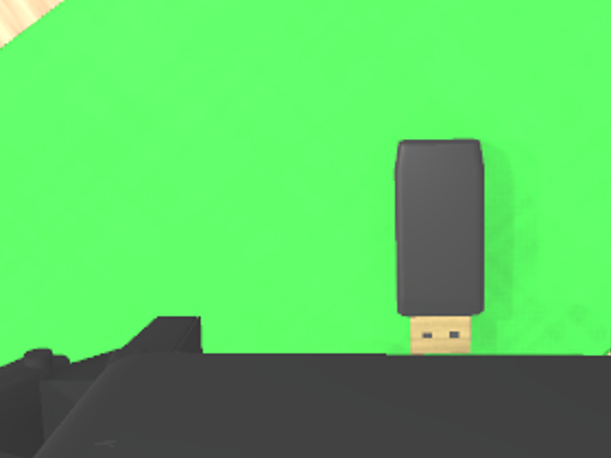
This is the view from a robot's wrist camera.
**If I'm looking through this camera, how far away is point (x=118, y=173)?**
Around 8.0 inches.

**i need the depth for point (x=533, y=343)**
Around 8.0 inches.

**Give me the range from the camera to the plug at (x=439, y=240).**
Around 7.5 inches.

**What's the distance from my viewpoint to point (x=190, y=210)?**
Around 8.0 inches.

**So how far away from us is point (x=7, y=75) in this picture?**
Around 7.8 inches.

**Please report the distance between the lens and point (x=236, y=166).**
Around 7.8 inches.

**distance the plug at (x=439, y=240) and point (x=533, y=343)**
Around 1.4 inches.

**Depth of point (x=398, y=230) from the viewer?**
Around 7.6 inches.

